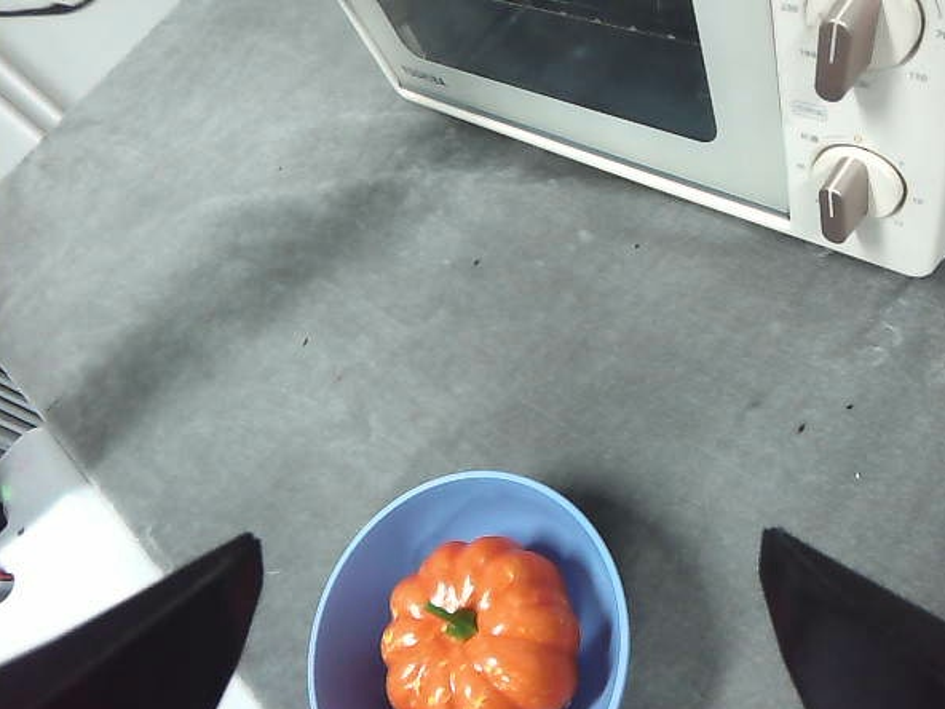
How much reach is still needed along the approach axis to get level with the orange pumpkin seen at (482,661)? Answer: 4.3 inches from the fingertips.
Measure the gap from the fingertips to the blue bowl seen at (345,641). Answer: I estimate 8.5 inches.
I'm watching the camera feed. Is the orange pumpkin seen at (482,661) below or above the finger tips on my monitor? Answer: In the camera image, the orange pumpkin seen at (482,661) is below the finger tips.
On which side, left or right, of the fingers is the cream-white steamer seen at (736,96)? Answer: Right, I think.
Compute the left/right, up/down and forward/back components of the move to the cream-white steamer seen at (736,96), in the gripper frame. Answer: Shift 3.5 inches right, 2.9 inches up and 8.1 inches forward.
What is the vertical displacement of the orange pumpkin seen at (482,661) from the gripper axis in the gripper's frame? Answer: Should be 4.8 inches down.
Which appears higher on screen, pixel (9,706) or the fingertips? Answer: The fingertips are higher in the camera image.
